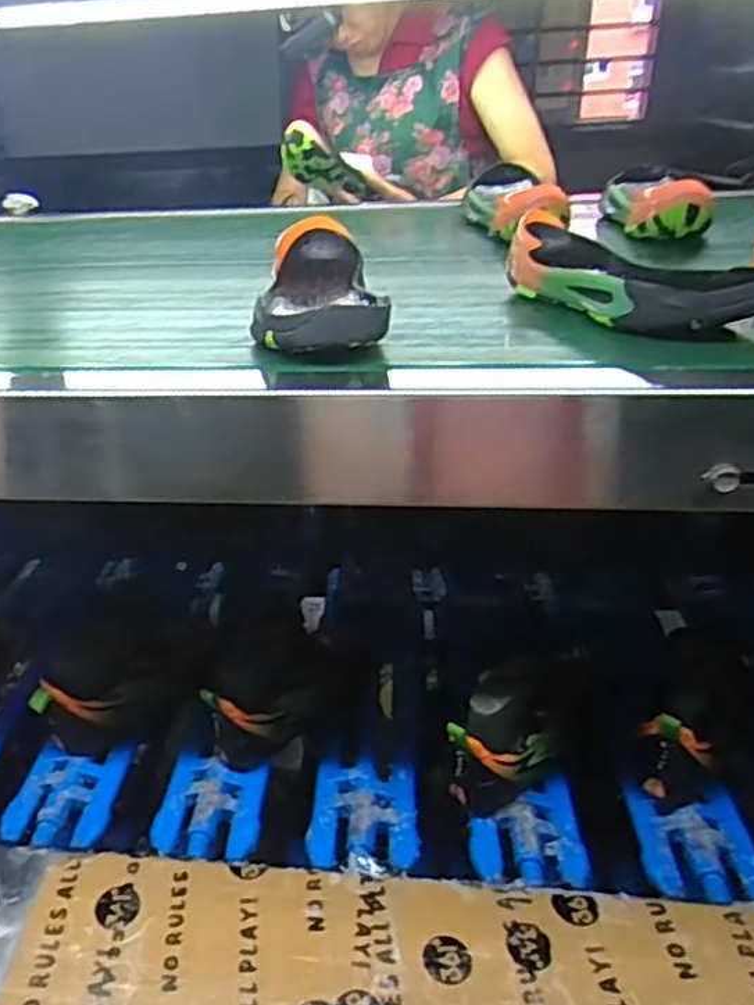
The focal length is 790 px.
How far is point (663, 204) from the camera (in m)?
0.847
